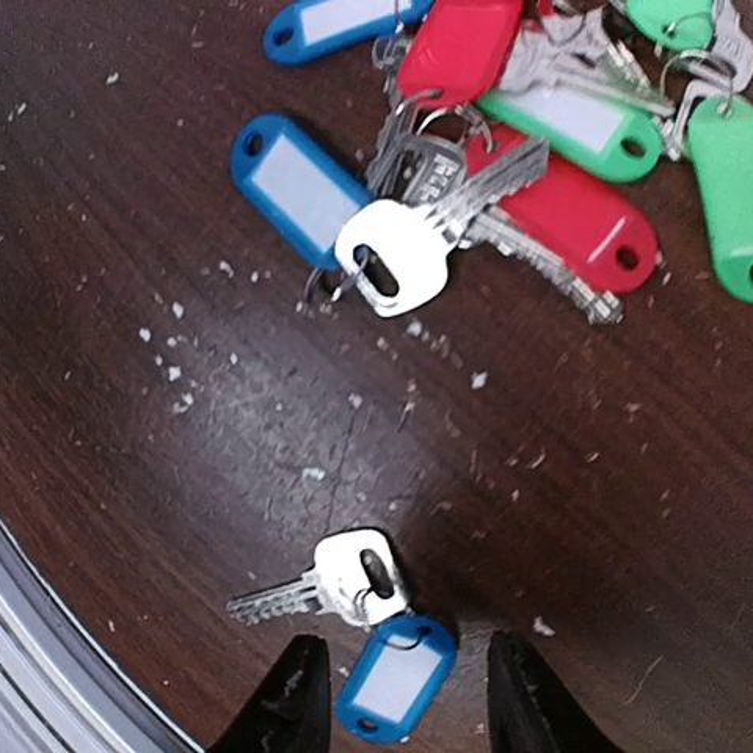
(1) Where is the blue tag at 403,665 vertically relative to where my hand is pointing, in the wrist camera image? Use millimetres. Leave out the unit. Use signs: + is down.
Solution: 29
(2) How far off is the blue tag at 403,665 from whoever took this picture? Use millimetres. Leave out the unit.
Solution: 121
